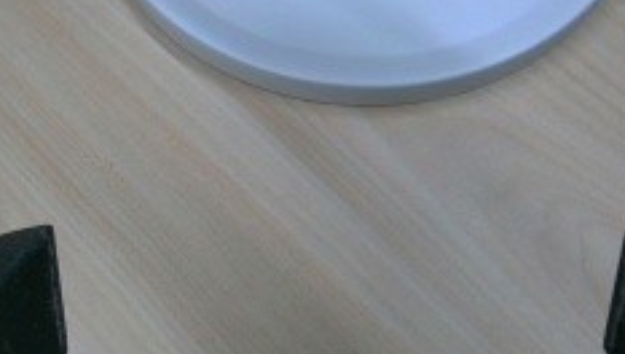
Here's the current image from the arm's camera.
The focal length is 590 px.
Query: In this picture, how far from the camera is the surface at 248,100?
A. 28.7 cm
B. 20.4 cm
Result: B. 20.4 cm
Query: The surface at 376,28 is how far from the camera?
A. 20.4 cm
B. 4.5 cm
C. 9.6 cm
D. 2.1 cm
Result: A. 20.4 cm
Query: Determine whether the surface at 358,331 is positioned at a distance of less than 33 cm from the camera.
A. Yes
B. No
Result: A. Yes
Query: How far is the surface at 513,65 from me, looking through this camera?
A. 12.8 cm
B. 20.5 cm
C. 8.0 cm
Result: B. 20.5 cm
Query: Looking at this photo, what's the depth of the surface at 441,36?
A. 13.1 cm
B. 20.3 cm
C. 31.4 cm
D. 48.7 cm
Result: B. 20.3 cm
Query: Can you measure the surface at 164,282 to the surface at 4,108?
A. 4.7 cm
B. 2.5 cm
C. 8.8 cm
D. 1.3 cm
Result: C. 8.8 cm
